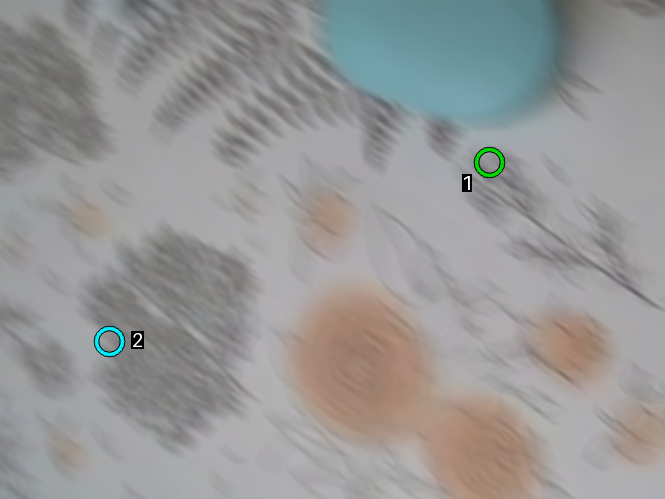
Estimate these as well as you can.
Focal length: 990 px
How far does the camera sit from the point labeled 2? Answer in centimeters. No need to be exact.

From where the picture was taken, the point labeled 2 is about 30 centimetres away.

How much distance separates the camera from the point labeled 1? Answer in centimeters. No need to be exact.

The point labeled 1 is at a depth of 25 centimetres.

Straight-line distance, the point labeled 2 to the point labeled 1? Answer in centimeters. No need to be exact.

A straight line from the point labeled 2 to the point labeled 1 would be 13 centimetres long.

